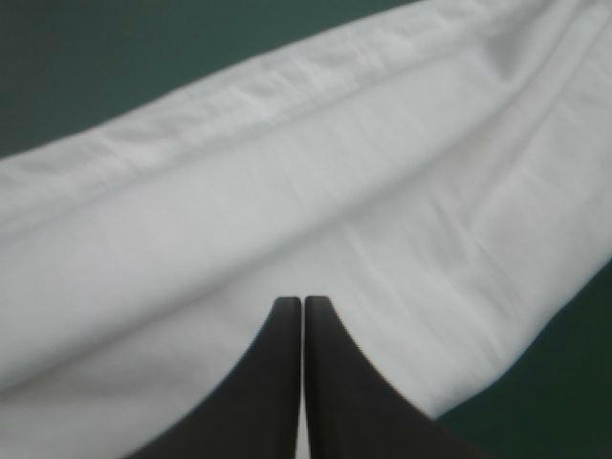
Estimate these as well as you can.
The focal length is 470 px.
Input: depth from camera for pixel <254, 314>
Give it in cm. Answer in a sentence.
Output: Pixel <254, 314> has a depth from the camera of 17.5cm.
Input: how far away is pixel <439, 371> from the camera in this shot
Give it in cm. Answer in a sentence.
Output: Pixel <439, 371> is at a depth of 20.3cm.
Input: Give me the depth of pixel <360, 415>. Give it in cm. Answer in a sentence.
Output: The camera sees pixel <360, 415> at a depth of 6.9cm.
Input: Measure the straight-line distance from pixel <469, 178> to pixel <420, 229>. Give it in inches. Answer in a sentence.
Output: From pixel <469, 178> to pixel <420, 229> it is 1.6in.
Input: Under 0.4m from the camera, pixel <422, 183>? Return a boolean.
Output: true
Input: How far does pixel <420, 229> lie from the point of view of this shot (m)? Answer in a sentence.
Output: In this image, the depth of pixel <420, 229> is roughly 0.217m.
